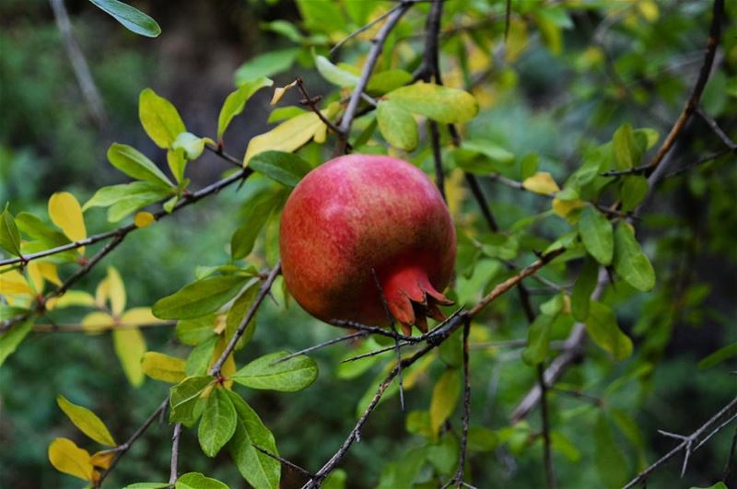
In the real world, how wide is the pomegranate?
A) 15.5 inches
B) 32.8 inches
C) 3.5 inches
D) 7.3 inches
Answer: C
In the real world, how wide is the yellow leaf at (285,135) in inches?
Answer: 0.6 inches
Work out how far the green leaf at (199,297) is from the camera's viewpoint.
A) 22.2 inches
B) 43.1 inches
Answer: A
